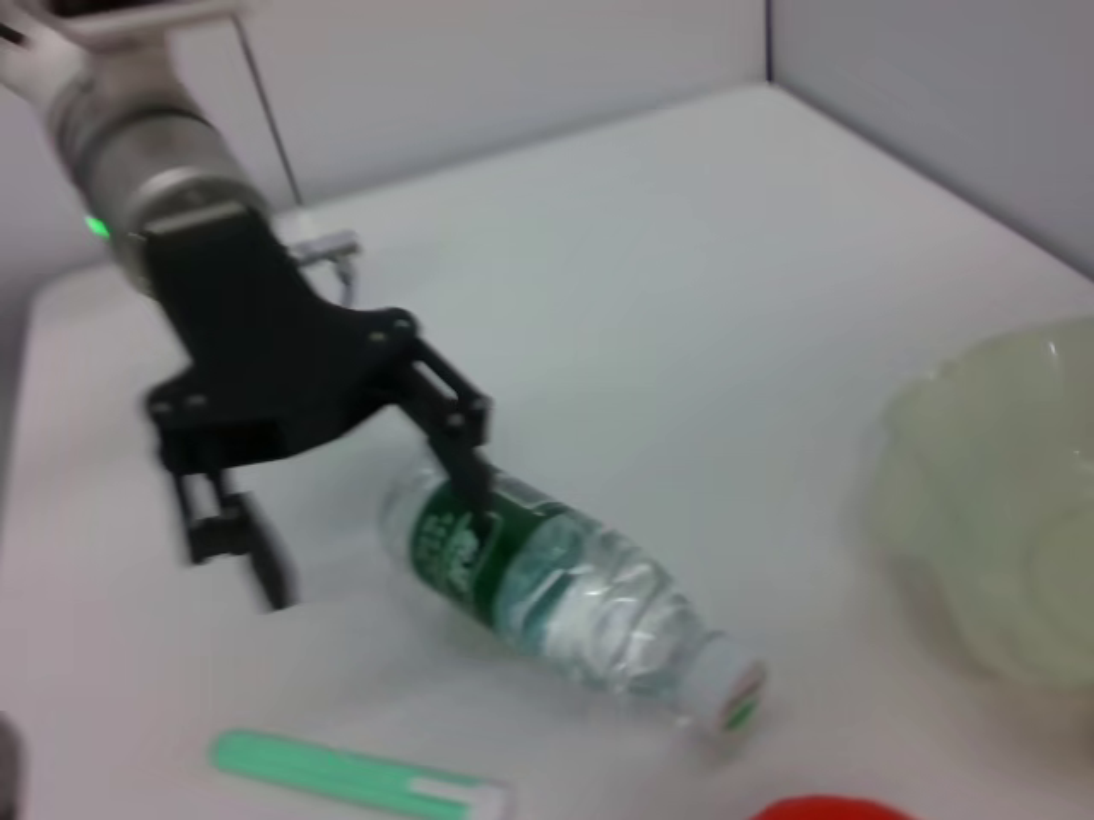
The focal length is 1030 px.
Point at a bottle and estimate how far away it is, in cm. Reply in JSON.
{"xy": [564, 588], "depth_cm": 38.9}
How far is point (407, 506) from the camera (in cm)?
43.8
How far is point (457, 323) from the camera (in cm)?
64.3
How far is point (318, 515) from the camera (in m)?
0.519
